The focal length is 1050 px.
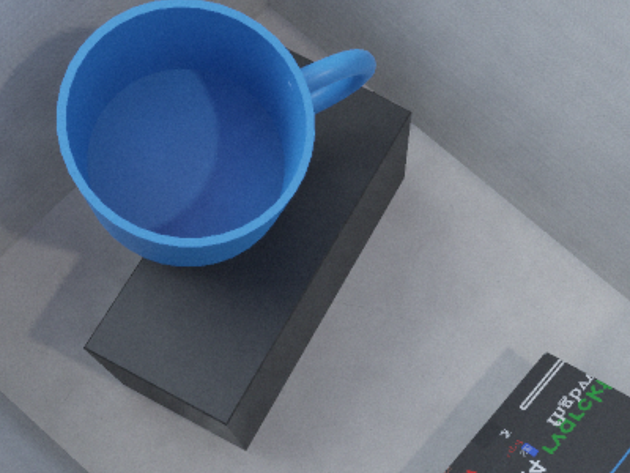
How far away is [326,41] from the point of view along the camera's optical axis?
0.574 m

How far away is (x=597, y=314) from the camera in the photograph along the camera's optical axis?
1.747 ft

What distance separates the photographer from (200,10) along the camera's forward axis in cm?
38.6

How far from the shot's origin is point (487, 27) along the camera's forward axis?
0.432 metres

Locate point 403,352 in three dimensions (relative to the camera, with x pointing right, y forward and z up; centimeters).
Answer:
(4.5, 53.0, -5.9)

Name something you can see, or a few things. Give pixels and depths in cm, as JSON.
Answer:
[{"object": "mug", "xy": [192, 126], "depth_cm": 46.3}, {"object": "box", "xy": [260, 292], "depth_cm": 45.8}]

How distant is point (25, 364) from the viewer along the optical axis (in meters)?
0.536

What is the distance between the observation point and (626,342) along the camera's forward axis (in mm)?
527

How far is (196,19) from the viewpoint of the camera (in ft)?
1.303

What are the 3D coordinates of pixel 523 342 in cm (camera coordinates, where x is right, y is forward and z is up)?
(10.6, 52.9, -5.4)

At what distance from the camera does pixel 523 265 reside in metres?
0.543
